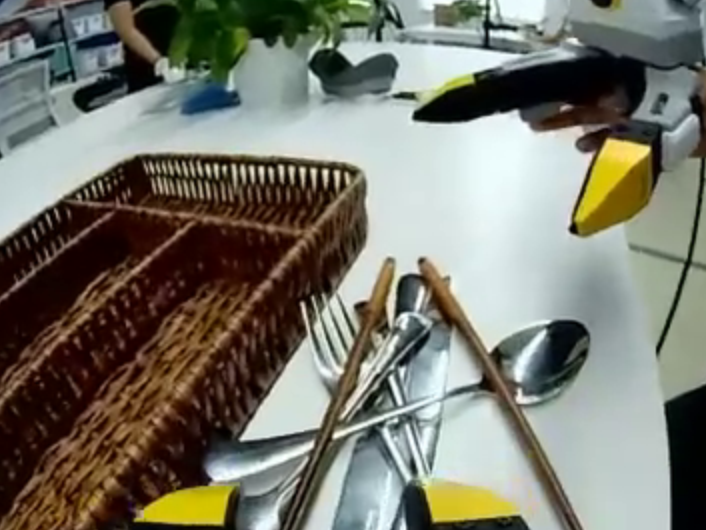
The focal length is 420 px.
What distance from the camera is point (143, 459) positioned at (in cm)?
11.9

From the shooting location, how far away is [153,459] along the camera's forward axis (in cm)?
12.5

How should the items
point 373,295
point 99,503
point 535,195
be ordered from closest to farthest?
point 99,503 → point 373,295 → point 535,195

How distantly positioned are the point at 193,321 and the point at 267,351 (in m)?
0.069

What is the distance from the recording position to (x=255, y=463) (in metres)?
0.154

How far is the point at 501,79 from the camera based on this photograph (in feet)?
0.788

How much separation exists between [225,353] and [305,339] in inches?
2.98

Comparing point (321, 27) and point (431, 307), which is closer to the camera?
point (431, 307)

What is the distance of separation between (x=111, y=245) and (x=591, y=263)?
14.33 inches

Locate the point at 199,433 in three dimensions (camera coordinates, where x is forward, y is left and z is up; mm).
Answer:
(150, 60, -66)

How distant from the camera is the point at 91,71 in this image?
3.829 m

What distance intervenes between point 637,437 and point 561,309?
0.328 feet

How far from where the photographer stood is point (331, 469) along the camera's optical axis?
0.166 metres

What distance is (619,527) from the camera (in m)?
0.130

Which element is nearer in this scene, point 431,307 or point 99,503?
point 99,503

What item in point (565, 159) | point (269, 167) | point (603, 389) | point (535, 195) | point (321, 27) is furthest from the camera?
point (321, 27)

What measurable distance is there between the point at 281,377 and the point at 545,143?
1.619ft

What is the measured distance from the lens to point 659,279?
1.501 meters

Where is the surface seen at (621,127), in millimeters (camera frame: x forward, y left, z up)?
(150, -117, 62)

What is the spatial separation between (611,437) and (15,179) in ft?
2.854

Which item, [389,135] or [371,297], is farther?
[389,135]

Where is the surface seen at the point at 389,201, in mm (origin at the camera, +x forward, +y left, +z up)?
(371, -32, 57)

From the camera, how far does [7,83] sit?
1.648 m
